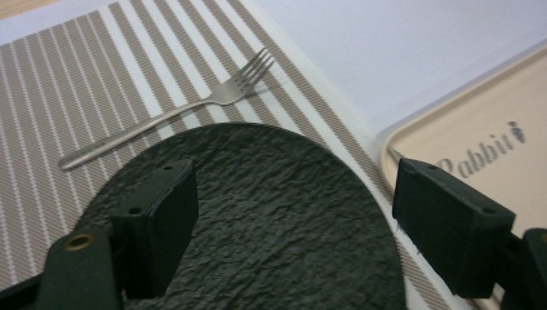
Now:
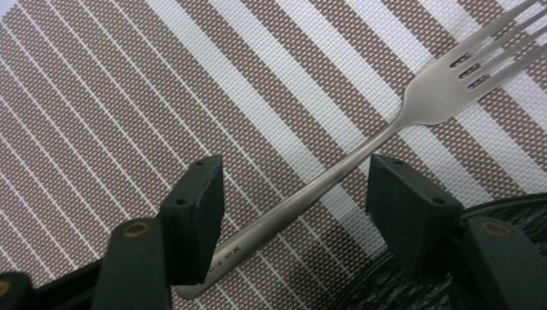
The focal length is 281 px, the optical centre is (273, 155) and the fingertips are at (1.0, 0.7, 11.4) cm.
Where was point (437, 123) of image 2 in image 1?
[225, 104]
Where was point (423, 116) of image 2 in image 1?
[219, 100]
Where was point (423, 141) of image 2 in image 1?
[217, 111]
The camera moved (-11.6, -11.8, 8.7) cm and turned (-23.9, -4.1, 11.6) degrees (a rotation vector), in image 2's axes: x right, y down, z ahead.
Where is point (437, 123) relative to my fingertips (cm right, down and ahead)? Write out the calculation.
Match in image 1: (225, 104)
Lens distortion: small
Corrected for the turn = (225, 104) rotated by (23.9, 4.1, -11.6) degrees = (215, -22)
Parallax in x = 215 - 437 = -222 px
Pixels from centre = 215 - 273 = -58 px
Depth = (focal length * move right - pixels from centre * move ahead) / parallax = (281 * (-11.6) - (-58) * 8.7) / (-222) = (-3259.6 - (-504.6)) / (-222) = -2755 / (-222) = 12.4 cm
Right of the camera = (x - centre x) * depth / focal length = (437 - 273) * 12.4 / 281 = 7.2 cm
Down from the camera = (y - centre y) * depth / focal length = (123 - 155) * 12.4 / 281 = -1.4 cm
From the fingertips = (right, down, depth) - fingertips = (7.2, -1.4, 12.4) - (1.0, 0.7, 11.4) = (6.2, -2.1, 1.0) cm
Would the fingertips close on that exact spot? no
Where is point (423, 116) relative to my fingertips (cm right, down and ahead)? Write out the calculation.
Match in image 1: (219, 100)
Lens distortion: small
Corrected for the turn = (219, 100) rotated by (23.9, 4.1, -11.6) degrees = (207, -25)
Parallax in x = 207 - 423 = -216 px
Pixels from centre = 207 - 273 = -66 px
Depth = (focal length * move right - pixels from centre * move ahead) / parallax = (281 * (-11.6) - (-66) * 8.7) / (-216) = (-3259.6 - (-574.2)) / (-216) = -2685.4 / (-216) = 12.4 cm
Right of the camera = (x - centre x) * depth / focal length = (423 - 273) * 12.4 / 281 = 6.6 cm
Down from the camera = (y - centre y) * depth / focal length = (116 - 155) * 12.4 / 281 = -1.7 cm
From the fingertips = (right, down, depth) - fingertips = (6.6, -1.7, 12.4) - (1.0, 0.7, 11.4) = (5.6, -2.4, 1.0) cm
Would the fingertips close on that exact spot? no
